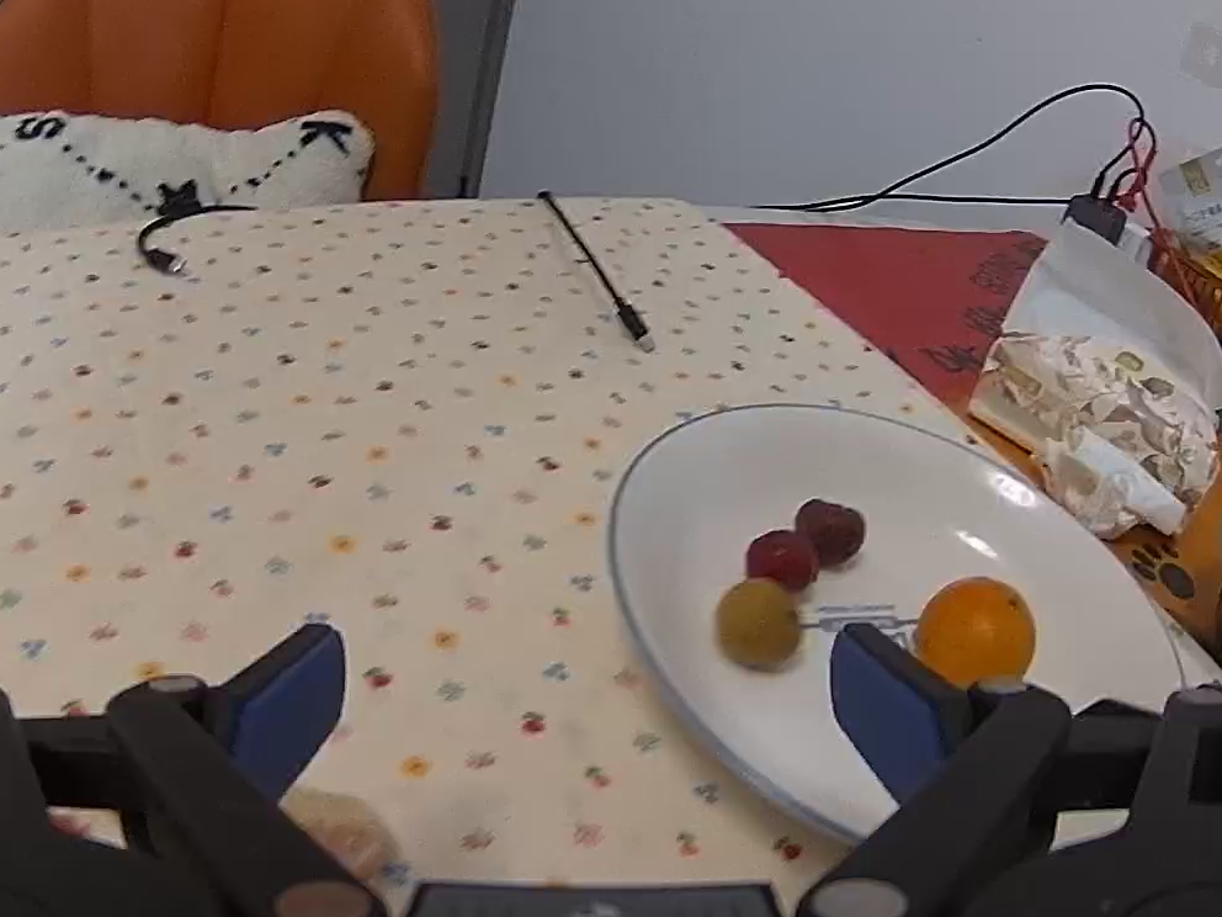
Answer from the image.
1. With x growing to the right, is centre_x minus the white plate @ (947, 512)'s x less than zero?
Yes.
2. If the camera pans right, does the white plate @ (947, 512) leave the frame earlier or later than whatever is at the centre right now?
Later.
